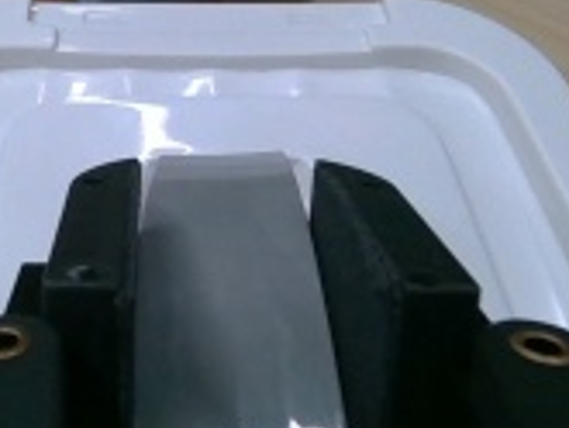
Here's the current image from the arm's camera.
> i need the depth for pixel column 518, row 198
Answer in centimeters. Return JSON.
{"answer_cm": 17.5}
> what's the real distance pixel column 518, row 198 to pixel column 391, row 315
Answer in centimeters. Return JSON.
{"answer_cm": 10.6}
> Depth order question: does pixel column 46, row 277 come after pixel column 84, row 119 going away from the camera? Return JSON.
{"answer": false}
> Next, the distance between pixel column 101, row 119 and pixel column 46, row 277. Answer in centimeters. Return JSON.
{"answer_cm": 10.1}
> Let me know the depth of pixel column 256, row 312. Answer in centimeters. Return JSON.
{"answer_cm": 8.8}
> dist pixel column 84, row 119 to pixel column 256, row 312, in centimeters? Return JSON.
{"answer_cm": 9.5}
